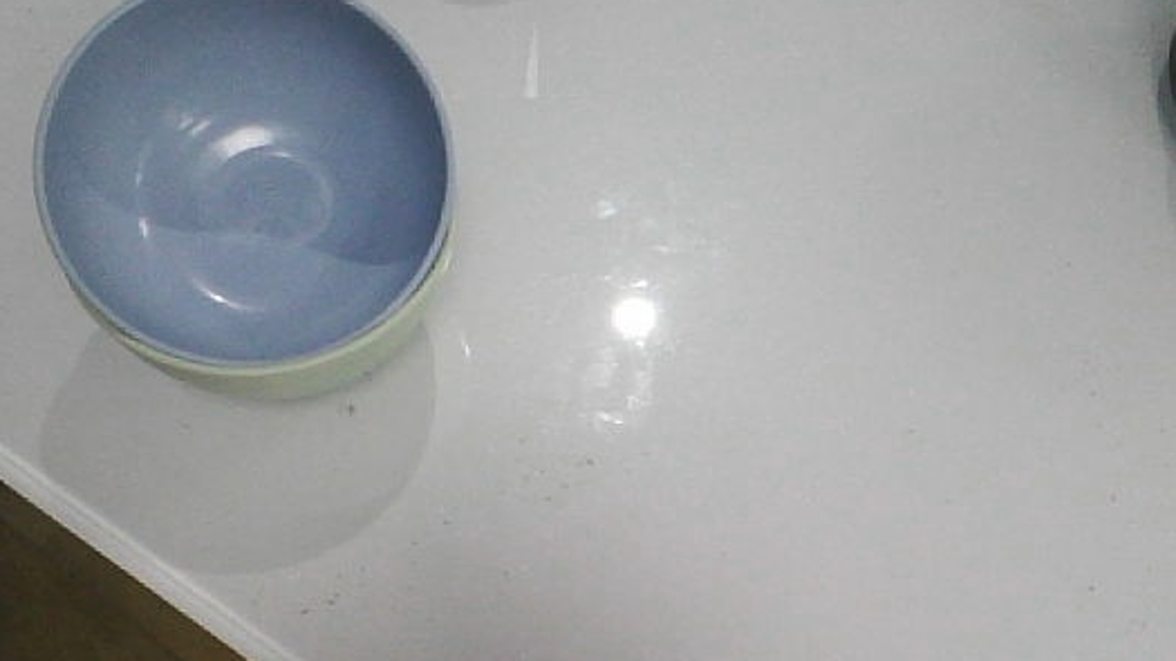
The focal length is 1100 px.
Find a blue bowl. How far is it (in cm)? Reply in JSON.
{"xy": [243, 142], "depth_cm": 41.9}
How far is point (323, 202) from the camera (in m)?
0.438
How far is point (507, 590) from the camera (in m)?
0.383
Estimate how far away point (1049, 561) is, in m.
0.394
